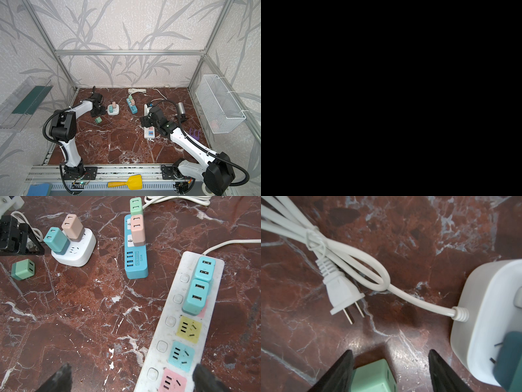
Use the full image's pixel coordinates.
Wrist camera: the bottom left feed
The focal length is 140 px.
The distance from the camera to the long white strip at (188, 329) is 23.3 centimeters.
With respect to the gripper tips, the lateral displacement of the long white strip at (188, 329) is 9.9 centimeters right.
